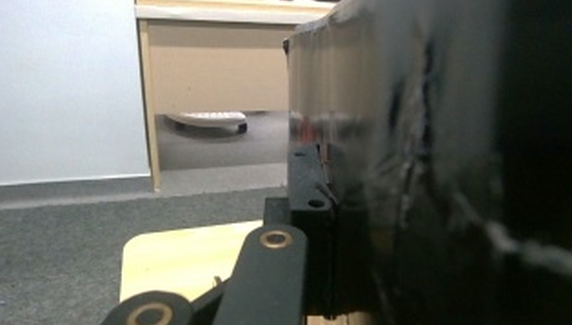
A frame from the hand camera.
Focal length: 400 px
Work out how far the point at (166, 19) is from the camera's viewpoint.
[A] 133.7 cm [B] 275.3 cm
[A] 133.7 cm
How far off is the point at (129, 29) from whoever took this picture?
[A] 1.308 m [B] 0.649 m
[A] 1.308 m
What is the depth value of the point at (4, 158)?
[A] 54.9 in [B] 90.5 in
[A] 54.9 in
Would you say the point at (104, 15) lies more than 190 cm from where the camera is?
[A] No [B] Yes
[A] No
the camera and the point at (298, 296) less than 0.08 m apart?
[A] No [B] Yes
[B] Yes
